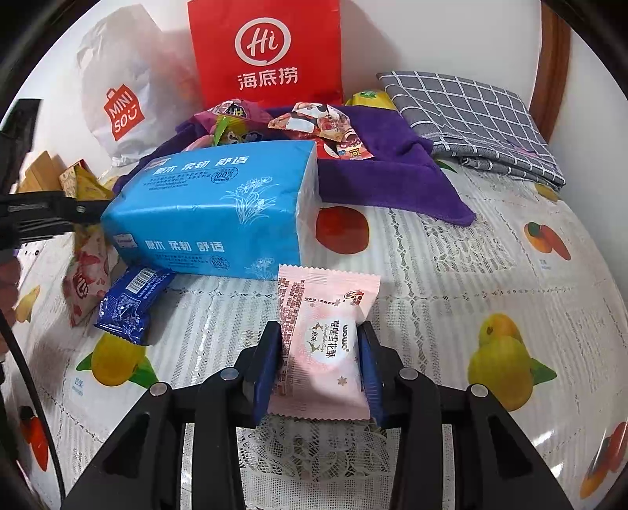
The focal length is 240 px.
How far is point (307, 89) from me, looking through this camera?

Around 29.2 centimetres.

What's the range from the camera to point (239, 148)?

I'd say 14.9 centimetres.

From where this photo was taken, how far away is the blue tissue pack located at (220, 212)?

Estimated at 11.3 centimetres.

